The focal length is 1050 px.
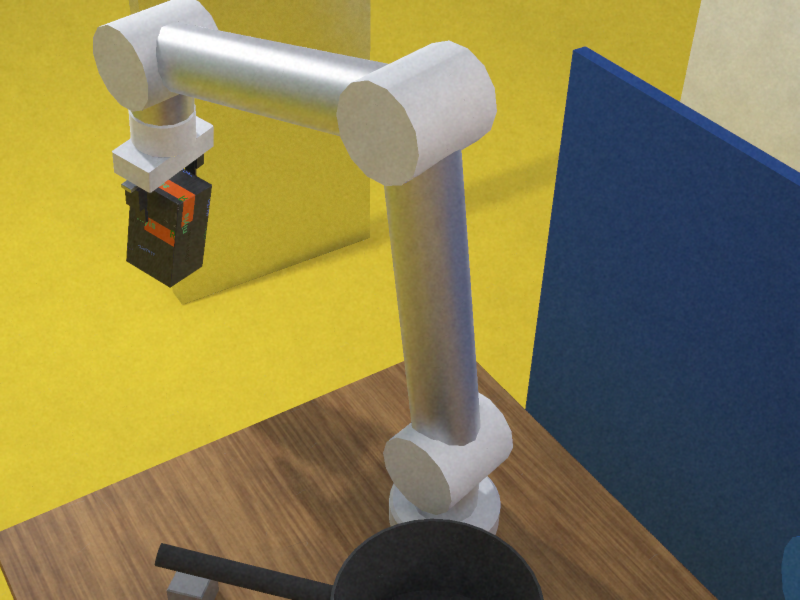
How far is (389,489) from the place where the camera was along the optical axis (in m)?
1.231

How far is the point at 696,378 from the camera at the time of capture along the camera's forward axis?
1279 millimetres

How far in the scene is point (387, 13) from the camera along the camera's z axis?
420.7cm

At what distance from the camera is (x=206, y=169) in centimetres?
257.7

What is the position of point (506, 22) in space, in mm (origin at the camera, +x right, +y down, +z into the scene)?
(421, -1097, 4163)

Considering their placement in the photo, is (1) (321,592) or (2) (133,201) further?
(2) (133,201)

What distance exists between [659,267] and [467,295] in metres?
0.368

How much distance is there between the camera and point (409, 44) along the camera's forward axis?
3.996 metres

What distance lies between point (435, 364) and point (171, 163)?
417 mm

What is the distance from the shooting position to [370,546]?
1039 millimetres

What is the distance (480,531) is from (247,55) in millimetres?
516

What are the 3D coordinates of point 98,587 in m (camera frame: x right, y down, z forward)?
(-0.320, 0.306, 1.119)

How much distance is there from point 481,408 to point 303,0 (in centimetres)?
160.9

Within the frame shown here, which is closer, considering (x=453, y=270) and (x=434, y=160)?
(x=434, y=160)

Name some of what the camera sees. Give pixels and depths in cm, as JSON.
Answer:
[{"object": "cube", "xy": [191, 588], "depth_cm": 107.5}]

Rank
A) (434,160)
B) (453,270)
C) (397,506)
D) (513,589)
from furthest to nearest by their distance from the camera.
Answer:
1. (397,506)
2. (513,589)
3. (453,270)
4. (434,160)

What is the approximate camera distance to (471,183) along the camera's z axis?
3.257 meters

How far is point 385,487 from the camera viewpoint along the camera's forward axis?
1.234 meters
